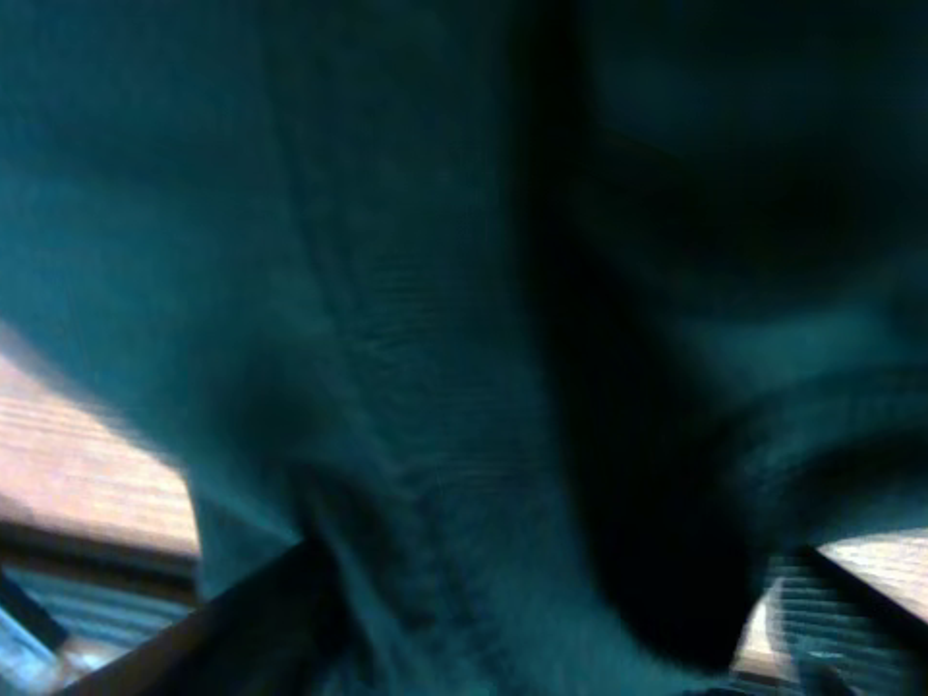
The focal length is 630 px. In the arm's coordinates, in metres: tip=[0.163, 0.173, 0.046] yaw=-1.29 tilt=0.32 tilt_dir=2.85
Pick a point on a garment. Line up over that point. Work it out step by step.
Garment: at (579, 298)
Going straight down, the gripper lands at: (594, 368)
Error right in the image ~ -0.004 m
Error up in the image ~ 0.014 m
Image right, in the arm's axes = (cos(yaw), sin(yaw)) = (cos(-1.29), sin(-1.29)) = (0.277, -0.961)
Image up, in the arm's axes = (-sin(yaw), cos(yaw)) = (0.961, 0.277)
Move = error right * image right + error up * image up = -0.004 * (0.277, -0.961) + 0.014 * (0.961, 0.277) = (0.012, 0.008) m
New position = tip + move = (0.163, 0.173) + (0.012, 0.008) = (0.175, 0.181) m
Distance to move = sqrt(0.012**2 + 0.008**2) = 0.014 m
Lined up before the move (within 0.02 m)? 0.014 < 0.02, so yes
